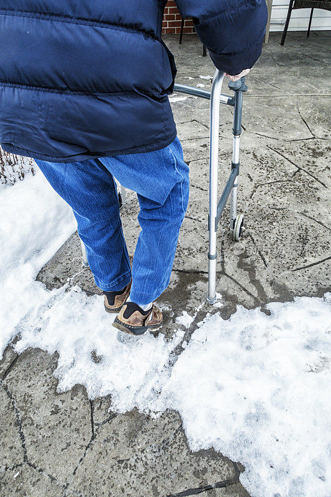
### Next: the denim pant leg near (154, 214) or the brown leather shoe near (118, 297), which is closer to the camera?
The denim pant leg.

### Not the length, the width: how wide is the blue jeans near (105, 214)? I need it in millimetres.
I'd put it at 441 mm.

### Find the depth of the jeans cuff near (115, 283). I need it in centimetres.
That's 169.9 cm.

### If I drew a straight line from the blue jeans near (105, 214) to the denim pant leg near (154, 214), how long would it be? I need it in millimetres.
173 mm or so.

